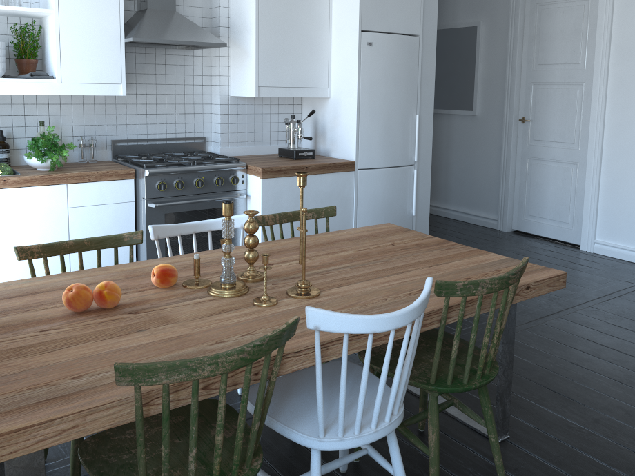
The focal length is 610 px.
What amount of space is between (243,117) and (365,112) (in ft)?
3.07

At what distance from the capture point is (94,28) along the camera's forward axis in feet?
11.8

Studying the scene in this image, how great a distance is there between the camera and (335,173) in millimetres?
4290

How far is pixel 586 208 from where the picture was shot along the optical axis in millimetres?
5344

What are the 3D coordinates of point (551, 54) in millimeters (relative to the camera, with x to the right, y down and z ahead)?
(2176, -1700, 5454)

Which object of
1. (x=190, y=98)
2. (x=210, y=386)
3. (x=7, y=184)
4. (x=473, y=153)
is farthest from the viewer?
(x=473, y=153)

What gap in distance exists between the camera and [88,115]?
13.2ft

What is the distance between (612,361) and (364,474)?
66.4 inches

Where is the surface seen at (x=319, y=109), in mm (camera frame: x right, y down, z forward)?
(18, -998, 4644)

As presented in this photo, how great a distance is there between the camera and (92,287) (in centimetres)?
211

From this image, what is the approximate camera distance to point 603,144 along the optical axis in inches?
203

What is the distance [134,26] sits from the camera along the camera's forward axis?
3.75 m

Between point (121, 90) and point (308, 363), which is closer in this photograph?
point (308, 363)

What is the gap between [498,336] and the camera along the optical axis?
2131mm

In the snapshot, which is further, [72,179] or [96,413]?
[72,179]

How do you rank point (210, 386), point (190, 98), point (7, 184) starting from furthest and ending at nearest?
point (190, 98) → point (7, 184) → point (210, 386)

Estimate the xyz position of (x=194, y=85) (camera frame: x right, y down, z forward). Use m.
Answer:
(-0.91, -1.13, 4.42)

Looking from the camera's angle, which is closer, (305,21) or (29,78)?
(29,78)

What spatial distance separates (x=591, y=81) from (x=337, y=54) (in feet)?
7.90

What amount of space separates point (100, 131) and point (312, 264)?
2.39 m

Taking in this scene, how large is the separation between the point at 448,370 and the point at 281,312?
2.14 ft

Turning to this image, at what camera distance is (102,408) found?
1.36 m

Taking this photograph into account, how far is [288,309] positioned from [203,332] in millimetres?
294
